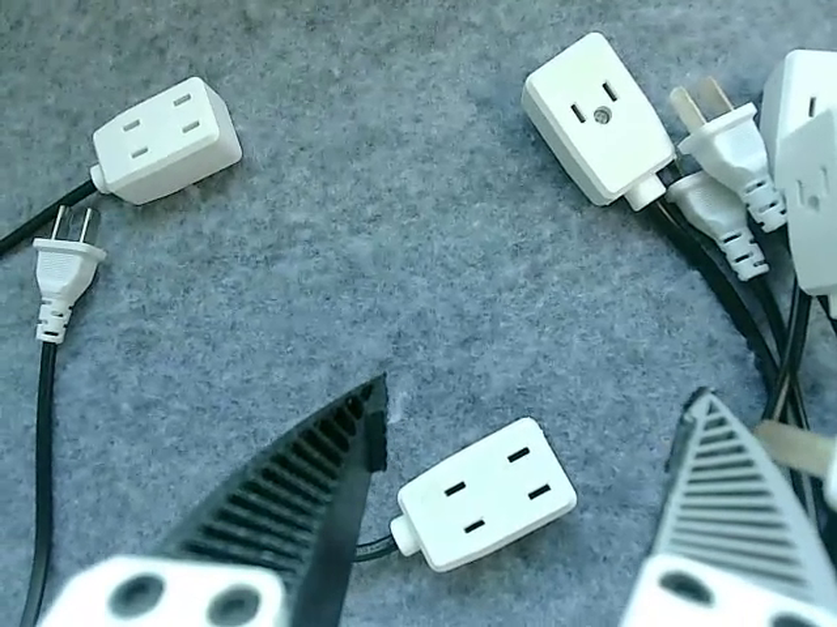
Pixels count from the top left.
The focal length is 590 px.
distance from camera to the white plastic outlet block? Use mm.
approximately 172mm
What's the real length of the white plastic outlet block, longest dimension? Use mm.
approximately 54mm
What's the grasp width for the white plastic outlet block? Use mm.
approximately 29mm
